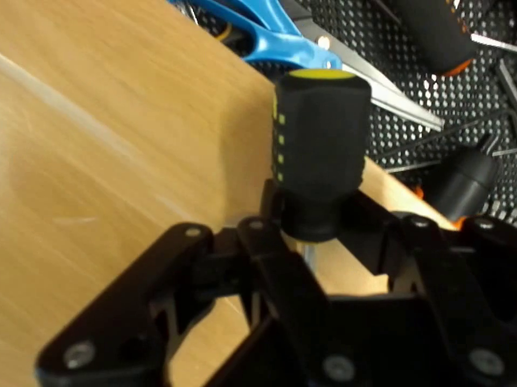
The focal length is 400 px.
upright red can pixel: not found
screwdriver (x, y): 322,135
